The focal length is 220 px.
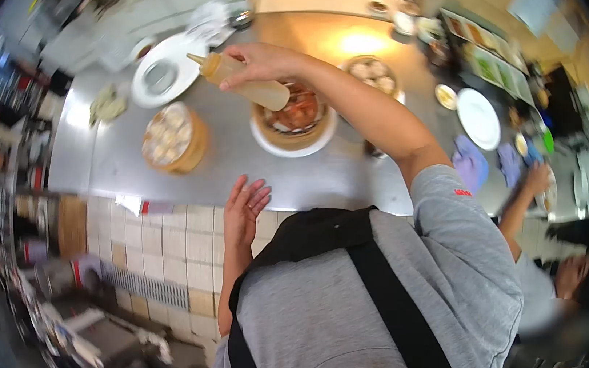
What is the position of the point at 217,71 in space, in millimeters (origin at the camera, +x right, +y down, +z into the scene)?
(-104, -155, 265)

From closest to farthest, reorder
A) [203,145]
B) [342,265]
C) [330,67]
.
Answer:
[342,265], [330,67], [203,145]

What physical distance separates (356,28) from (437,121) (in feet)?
7.24

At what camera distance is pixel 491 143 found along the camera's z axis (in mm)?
459

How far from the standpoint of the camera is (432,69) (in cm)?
52.7

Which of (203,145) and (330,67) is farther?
(203,145)

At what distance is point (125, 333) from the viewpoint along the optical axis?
0.85 meters

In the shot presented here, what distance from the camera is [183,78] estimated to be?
0.54 meters

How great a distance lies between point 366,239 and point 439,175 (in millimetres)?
116

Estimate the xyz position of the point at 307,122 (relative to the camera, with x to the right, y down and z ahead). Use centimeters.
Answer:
(2.4, -12.0, 42.3)

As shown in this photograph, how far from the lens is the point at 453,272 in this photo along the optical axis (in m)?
0.15

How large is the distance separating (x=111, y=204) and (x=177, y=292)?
96.9cm

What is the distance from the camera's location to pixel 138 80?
49.5 centimetres

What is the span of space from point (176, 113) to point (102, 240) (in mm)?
1857

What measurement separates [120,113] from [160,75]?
8.34 inches

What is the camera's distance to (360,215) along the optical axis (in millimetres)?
275

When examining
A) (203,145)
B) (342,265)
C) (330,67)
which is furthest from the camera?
(203,145)

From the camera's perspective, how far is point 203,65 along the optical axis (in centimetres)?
26.3

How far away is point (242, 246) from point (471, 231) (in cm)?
36.6

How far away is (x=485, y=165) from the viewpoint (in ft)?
1.49

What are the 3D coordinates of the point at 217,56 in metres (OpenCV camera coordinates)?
(-0.105, -0.177, 0.260)
